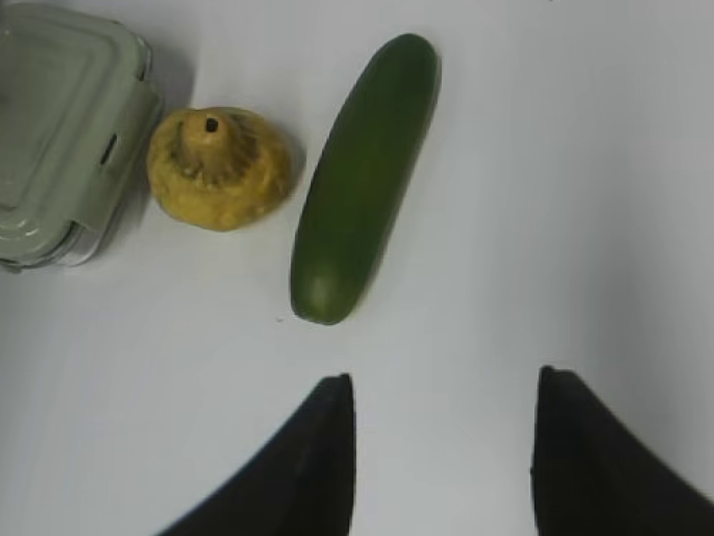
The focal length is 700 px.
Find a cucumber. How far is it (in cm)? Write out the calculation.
Location: (362, 173)
Opposite edges: (310, 321), (412, 34)
Span in the image = √((412 - 310)² + (321 - 34)²) = 305 px
Actual span ≈ 17.7 cm
Depth = focal length × actual span / span in the image = 700 × 17.7 / 305 = 40.6 cm
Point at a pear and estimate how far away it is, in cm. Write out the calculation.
Location: (221, 170)
Opposite edges: (147, 168), (295, 168)
Span in the image = 295 - 147 = 148 px
Actual span ≈ 7.8 cm
Depth = focal length × actual span / span in the image = 700 × 7.8 / 148 = 36.9 cm
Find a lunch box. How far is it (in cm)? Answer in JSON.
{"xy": [54, 126], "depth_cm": 37.8}
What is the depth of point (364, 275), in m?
0.375
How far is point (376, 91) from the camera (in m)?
0.391
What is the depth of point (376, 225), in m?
0.379
